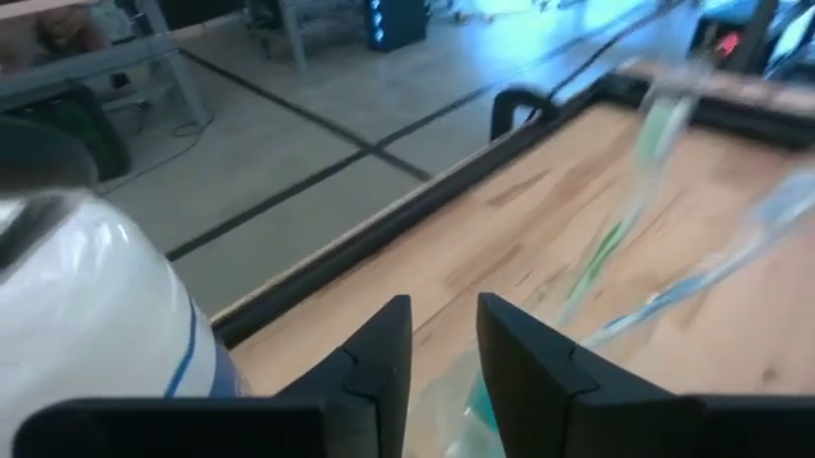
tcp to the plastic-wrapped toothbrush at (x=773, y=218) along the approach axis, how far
about 8.7cm
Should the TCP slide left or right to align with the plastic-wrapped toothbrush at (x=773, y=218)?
right
